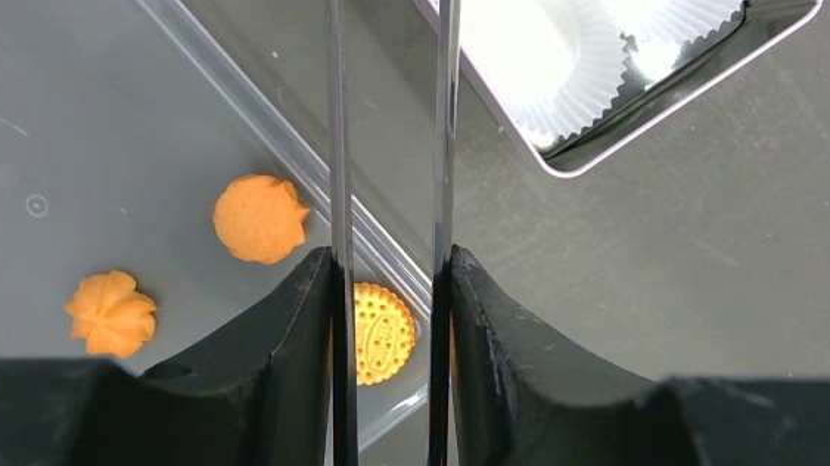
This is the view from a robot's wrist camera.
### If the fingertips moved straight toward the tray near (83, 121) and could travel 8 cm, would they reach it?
No

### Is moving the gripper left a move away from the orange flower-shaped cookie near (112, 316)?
No

